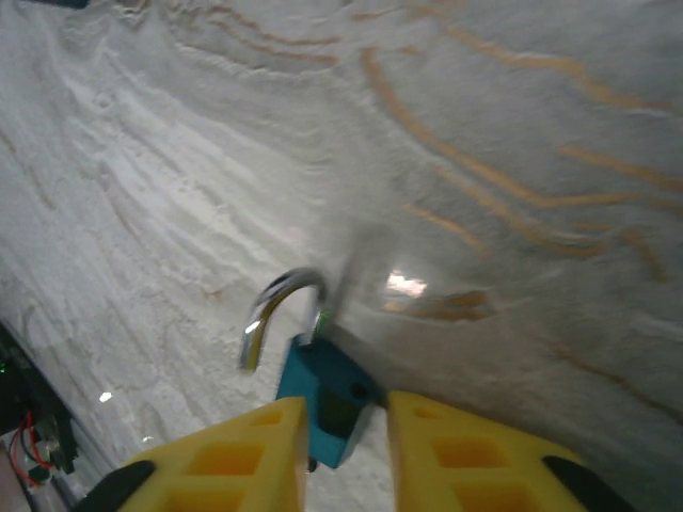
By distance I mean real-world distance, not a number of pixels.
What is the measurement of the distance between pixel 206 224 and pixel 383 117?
0.234 feet

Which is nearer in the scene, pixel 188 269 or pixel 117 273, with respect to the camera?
pixel 188 269

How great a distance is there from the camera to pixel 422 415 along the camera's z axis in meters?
0.081

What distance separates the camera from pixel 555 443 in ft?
0.238

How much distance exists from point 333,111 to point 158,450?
0.230 feet

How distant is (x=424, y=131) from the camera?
7.4 centimetres

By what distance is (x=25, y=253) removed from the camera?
286 mm

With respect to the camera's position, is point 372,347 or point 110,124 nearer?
point 372,347

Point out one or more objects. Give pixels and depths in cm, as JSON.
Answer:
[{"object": "blue padlock", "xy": [322, 397], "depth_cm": 9.2}]

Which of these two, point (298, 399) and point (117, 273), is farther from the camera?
point (117, 273)

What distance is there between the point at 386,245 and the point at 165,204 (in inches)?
3.51

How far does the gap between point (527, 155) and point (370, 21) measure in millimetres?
37

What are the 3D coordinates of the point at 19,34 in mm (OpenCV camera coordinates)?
(-147, -101, 188)

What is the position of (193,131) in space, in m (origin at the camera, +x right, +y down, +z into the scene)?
(-0.043, -0.036, 0.119)

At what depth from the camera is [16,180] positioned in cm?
25.4

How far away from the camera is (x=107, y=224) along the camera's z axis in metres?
0.178

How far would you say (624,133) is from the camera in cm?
5.5

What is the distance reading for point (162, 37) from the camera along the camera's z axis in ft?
0.386
